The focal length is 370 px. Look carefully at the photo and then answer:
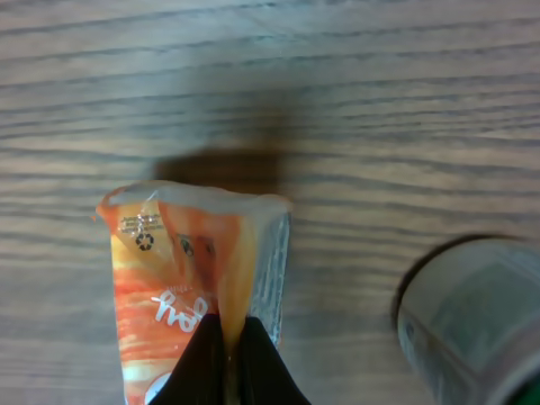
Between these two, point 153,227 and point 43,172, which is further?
point 43,172

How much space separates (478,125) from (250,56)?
0.278 ft

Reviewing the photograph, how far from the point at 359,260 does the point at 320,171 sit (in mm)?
40

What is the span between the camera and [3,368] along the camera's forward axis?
15.1cm

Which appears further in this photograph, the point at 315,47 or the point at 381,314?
the point at 381,314

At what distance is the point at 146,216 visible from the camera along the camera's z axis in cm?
9.4

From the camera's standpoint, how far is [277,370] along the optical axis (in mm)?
65

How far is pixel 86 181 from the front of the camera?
0.13 metres

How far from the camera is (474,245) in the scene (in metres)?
0.14

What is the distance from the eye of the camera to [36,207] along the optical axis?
13.1 centimetres

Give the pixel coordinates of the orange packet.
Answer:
(183, 286)

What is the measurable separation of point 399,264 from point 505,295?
0.130 feet

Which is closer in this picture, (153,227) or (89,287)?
(153,227)

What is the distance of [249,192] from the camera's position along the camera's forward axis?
13.6 centimetres

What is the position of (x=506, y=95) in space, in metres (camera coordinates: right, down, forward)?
(0.082, -0.037, 0.134)

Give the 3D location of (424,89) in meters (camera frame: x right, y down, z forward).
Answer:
(0.053, -0.039, 0.131)

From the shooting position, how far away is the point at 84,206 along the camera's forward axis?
0.13m

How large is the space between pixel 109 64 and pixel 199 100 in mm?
33
